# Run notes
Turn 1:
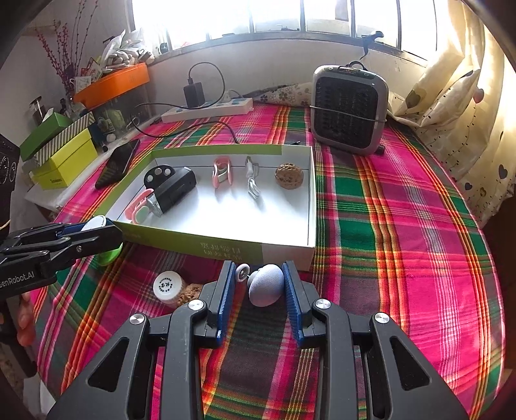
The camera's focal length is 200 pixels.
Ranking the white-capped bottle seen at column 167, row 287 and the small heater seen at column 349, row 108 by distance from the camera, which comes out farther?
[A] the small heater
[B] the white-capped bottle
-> [A] the small heater
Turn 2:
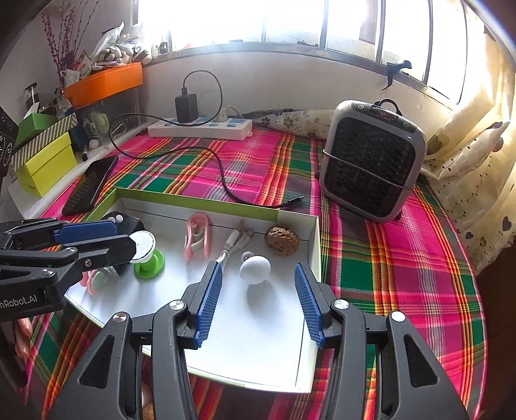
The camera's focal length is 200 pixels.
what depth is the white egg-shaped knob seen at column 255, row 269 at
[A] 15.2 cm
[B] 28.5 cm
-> [A] 15.2 cm
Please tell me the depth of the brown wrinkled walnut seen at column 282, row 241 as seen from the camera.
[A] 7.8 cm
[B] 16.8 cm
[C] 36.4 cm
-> [B] 16.8 cm
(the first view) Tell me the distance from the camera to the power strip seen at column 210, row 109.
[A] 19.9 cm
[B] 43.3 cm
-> [B] 43.3 cm
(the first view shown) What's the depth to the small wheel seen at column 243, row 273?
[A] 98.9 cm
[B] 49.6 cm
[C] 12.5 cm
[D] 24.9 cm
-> [C] 12.5 cm
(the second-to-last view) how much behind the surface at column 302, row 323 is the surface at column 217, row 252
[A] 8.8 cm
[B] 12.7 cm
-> [A] 8.8 cm
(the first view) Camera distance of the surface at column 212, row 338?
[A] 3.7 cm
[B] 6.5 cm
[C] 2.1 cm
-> [B] 6.5 cm
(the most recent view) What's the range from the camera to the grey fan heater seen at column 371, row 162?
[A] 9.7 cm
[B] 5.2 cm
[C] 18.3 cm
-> [C] 18.3 cm
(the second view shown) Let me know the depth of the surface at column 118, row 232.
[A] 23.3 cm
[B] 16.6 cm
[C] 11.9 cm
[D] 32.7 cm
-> [B] 16.6 cm
